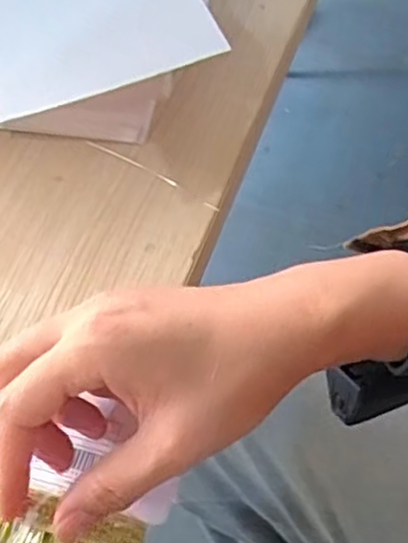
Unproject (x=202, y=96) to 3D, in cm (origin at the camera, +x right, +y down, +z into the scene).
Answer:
(-0.1, -11.1, 41.3)

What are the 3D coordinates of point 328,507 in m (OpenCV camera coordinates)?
(0.093, 0.174, 0.504)

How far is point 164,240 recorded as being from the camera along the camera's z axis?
38.3cm

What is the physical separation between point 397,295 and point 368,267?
1.9 centimetres

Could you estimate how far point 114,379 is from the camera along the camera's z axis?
26.0 centimetres

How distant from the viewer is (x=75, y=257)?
38.7 centimetres

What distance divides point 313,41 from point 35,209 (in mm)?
1262

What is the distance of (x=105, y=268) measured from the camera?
15.00 inches

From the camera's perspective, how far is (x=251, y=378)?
0.264 m

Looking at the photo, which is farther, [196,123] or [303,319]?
[196,123]

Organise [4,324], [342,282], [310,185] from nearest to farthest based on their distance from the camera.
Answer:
[342,282] < [4,324] < [310,185]

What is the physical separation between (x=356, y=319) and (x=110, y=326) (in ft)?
0.336

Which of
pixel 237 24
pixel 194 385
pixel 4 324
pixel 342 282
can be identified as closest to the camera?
pixel 194 385

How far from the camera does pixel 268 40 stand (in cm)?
44.2

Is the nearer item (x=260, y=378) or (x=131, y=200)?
(x=260, y=378)

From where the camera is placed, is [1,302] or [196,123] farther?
[196,123]

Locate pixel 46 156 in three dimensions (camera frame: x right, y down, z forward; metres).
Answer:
(-0.097, -0.073, 0.417)

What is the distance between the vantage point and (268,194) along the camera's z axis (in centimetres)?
129.2

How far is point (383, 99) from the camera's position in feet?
4.532

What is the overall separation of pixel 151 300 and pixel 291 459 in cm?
29.3

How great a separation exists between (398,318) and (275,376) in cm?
6.6

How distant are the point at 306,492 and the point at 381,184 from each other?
88.8 cm

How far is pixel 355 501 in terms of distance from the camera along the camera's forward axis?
1.618ft
